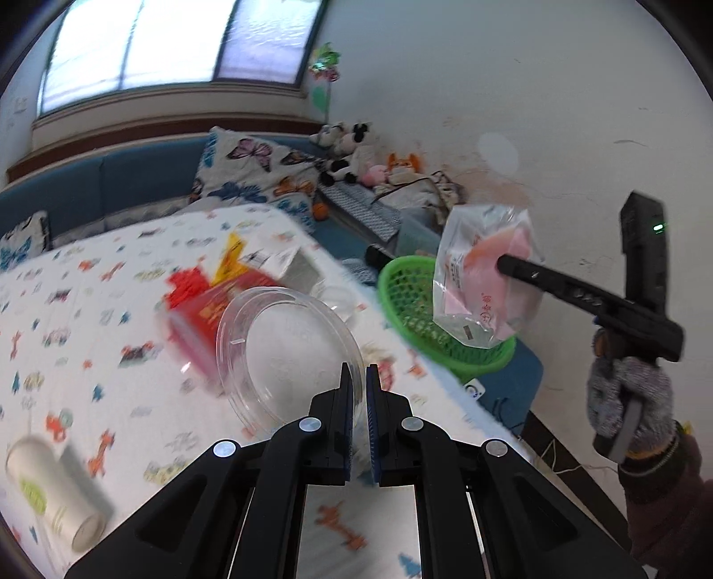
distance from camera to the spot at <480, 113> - 83.6 cm
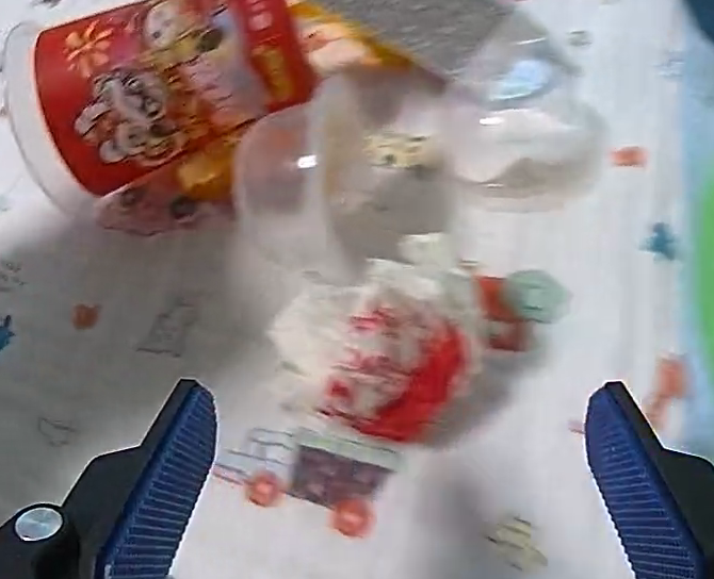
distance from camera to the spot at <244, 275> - 24.8 cm
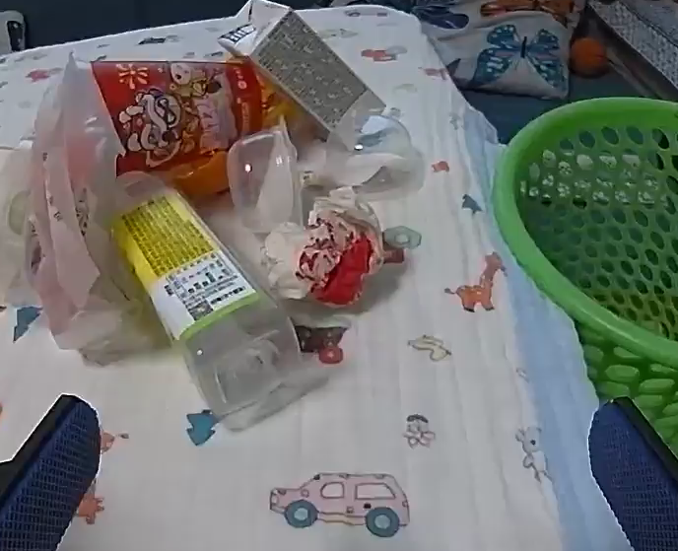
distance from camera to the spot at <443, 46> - 115.3 cm
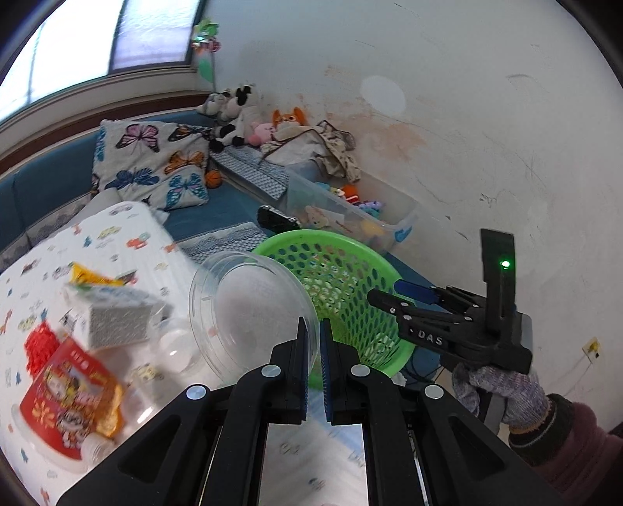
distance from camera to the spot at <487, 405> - 15.4 cm
